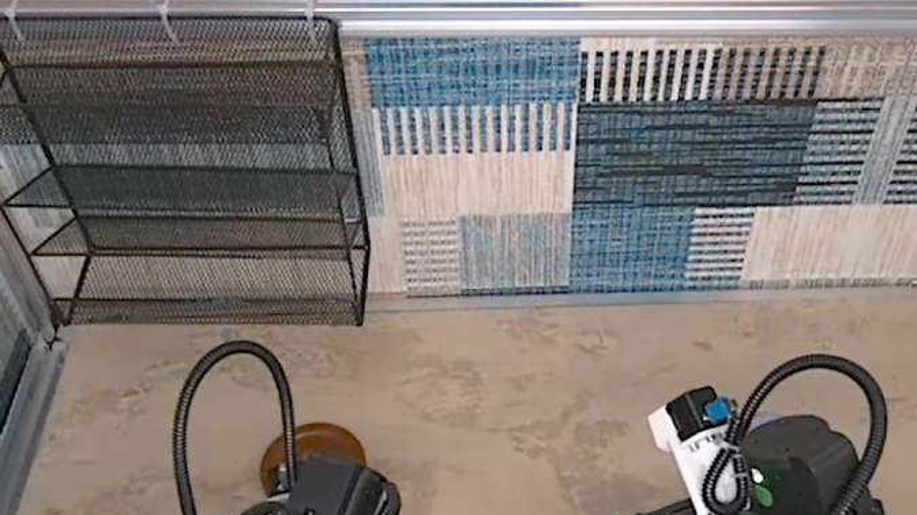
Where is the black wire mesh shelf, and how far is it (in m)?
(151, 169), 1.121 m
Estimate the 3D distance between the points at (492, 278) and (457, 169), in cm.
16.0
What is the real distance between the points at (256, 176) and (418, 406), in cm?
30.9
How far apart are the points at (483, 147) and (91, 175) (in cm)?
42.5
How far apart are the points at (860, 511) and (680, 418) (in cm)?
15.2
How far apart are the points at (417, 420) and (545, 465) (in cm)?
15.2
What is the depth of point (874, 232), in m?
1.207
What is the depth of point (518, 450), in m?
1.089
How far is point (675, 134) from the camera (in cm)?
110.3
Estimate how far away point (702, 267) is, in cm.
124.3
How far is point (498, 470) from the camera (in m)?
1.082
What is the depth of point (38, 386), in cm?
120.3
